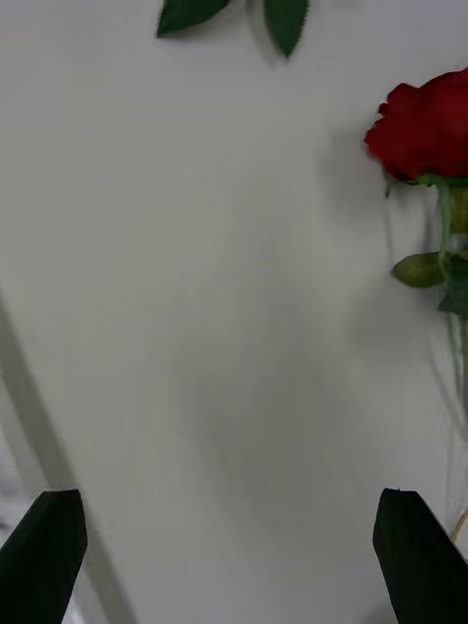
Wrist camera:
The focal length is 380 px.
**Find the real distance, not the image one, between the spot at pixel (87, 313) and the rose at (430, 126). I need it in centimeters.**
25.0

**For this image, determine the depth of the spot at pixel (341, 211). I need it in centimeters.**
29.4

**Estimate the distance that separates the spot at pixel (33, 255) and the spot at pixel (341, 211). I need it in centimeters.**
22.0

**The spot at pixel (452, 163) from the spot at pixel (96, 105), distance in centimeters?**
23.0

**depth from camera for the spot at pixel (409, 175)
I need it in centimeters.**
26.9

